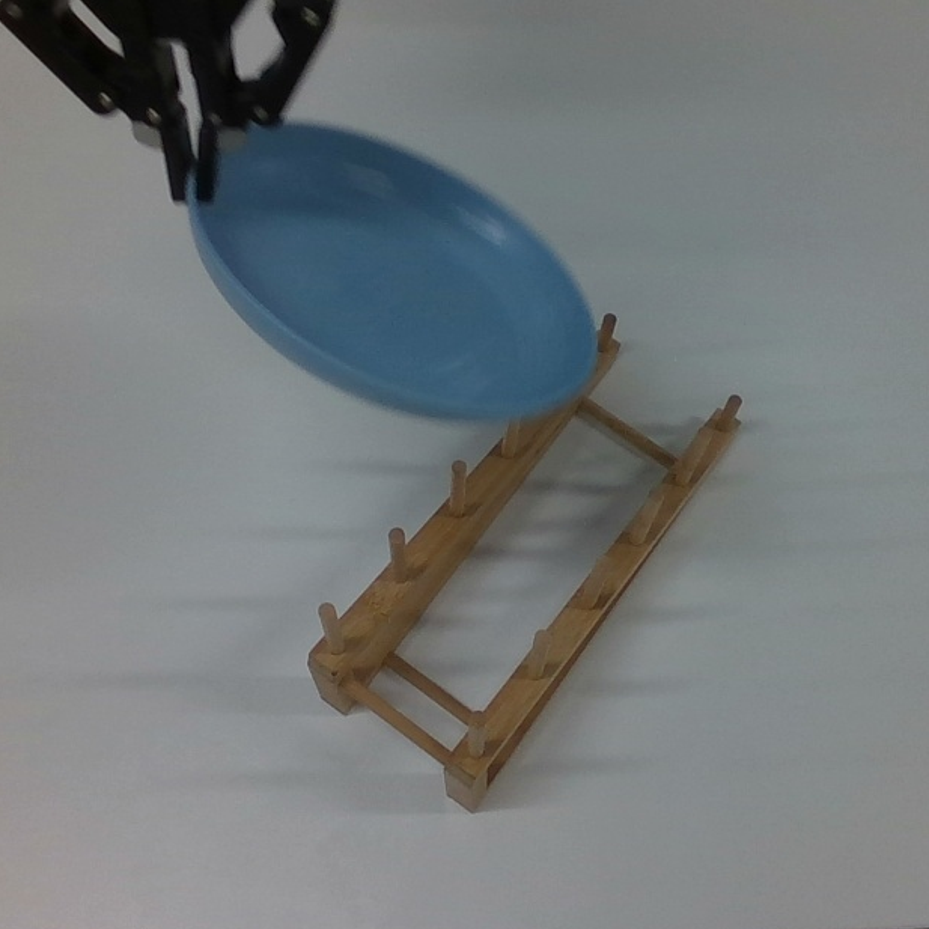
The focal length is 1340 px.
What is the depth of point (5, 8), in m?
0.508
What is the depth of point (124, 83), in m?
0.538
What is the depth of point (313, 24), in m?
0.512
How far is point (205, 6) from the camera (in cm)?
50.0
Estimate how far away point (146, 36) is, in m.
0.511
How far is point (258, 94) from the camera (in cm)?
53.2
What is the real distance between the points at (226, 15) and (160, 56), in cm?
3.7
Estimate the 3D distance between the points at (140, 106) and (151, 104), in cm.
0.5
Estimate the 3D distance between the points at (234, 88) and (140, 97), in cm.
3.7
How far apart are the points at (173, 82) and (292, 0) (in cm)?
7.0
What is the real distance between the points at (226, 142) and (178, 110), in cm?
2.5
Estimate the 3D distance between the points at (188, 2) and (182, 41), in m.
0.018
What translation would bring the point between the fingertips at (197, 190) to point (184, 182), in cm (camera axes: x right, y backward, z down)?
-0.4, 0.8, -0.2
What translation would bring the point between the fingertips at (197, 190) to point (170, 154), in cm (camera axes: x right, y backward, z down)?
-0.6, 2.4, -1.1
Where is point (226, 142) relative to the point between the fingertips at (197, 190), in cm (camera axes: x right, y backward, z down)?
1.7, 2.4, -1.6
